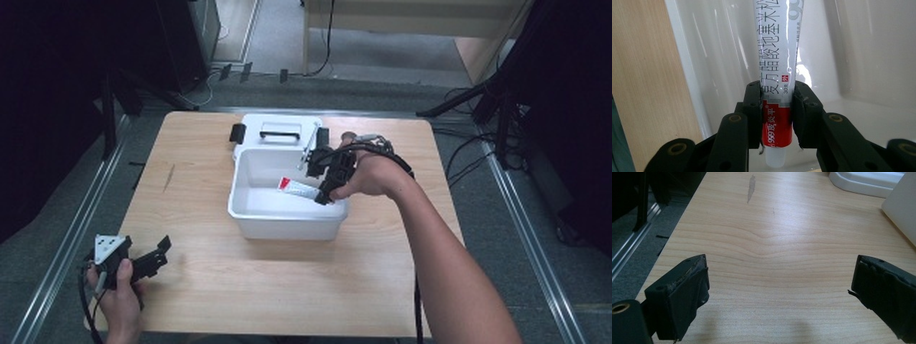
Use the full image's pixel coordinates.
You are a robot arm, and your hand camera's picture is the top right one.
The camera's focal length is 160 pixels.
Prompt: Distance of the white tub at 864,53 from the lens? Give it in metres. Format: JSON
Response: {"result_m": 0.218}

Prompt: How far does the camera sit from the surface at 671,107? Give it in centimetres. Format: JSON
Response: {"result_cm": 23.1}

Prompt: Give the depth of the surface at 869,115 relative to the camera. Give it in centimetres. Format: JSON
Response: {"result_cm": 22.5}

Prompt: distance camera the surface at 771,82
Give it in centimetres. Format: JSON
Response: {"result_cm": 9.1}

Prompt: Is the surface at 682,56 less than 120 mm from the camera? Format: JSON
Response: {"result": false}

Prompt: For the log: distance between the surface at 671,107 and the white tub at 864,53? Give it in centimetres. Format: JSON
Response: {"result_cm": 29.1}

